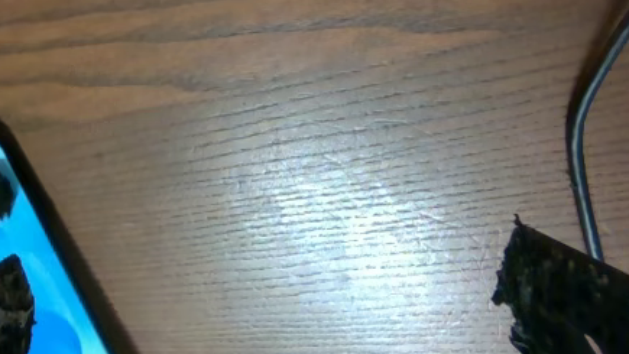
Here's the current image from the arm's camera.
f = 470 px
1. How much do the fingers need to go left or right to get in line with the phone? Tell me briefly.
It's 91 millimetres to the left.
2. Work out how far the phone is from the camera's viewpoint. Tell me briefly.
Around 236 millimetres.
3. Determine, in the wrist camera frame, whether the TCP must shift up or down to point straight at the phone. Tell me briefly.
Down, toward the phone.
